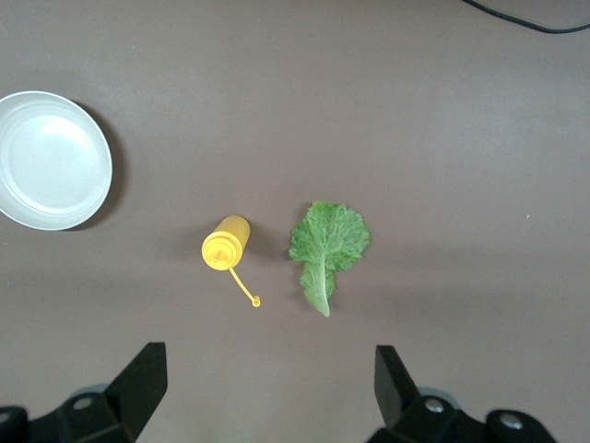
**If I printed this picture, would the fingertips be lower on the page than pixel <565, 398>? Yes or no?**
no

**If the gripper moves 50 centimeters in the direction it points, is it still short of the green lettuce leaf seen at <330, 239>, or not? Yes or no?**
no

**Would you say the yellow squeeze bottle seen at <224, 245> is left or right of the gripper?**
left

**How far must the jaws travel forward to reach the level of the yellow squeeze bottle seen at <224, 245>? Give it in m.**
0.249

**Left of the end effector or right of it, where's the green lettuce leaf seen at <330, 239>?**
right

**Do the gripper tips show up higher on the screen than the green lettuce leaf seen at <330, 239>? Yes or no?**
no

